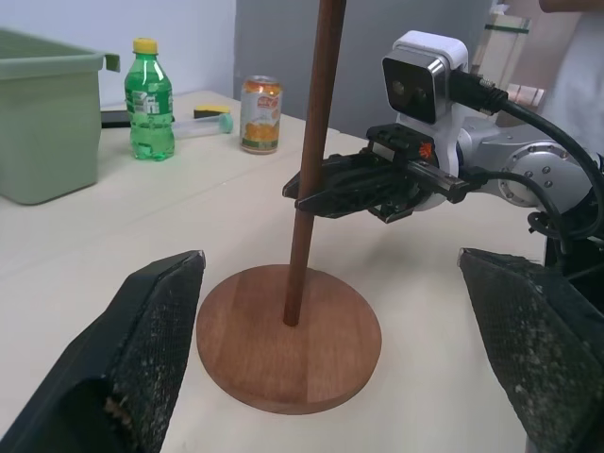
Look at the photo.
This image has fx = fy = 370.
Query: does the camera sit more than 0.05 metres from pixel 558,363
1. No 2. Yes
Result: 2
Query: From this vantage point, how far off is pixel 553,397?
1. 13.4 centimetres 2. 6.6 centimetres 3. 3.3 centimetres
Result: 2
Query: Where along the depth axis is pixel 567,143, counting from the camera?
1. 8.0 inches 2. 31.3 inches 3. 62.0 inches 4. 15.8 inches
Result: 1
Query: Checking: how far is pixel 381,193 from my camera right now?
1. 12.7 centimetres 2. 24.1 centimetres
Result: 2
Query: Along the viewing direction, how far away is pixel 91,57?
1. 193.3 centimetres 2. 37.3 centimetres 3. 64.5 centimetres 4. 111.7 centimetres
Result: 2
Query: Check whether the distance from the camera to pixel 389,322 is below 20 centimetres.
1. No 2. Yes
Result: 1
